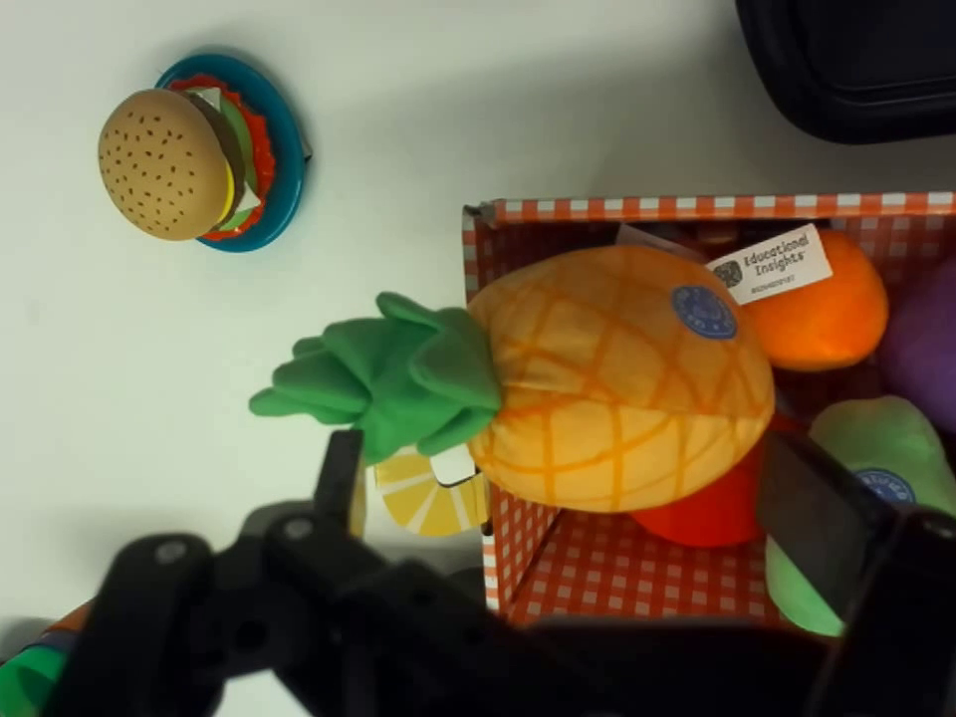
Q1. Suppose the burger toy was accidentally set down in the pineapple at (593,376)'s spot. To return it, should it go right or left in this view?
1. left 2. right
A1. 1

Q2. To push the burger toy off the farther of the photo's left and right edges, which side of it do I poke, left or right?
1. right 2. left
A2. 2

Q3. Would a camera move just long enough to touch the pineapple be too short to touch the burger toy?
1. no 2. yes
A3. 2

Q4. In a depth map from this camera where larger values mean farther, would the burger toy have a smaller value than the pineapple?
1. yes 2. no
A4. 2

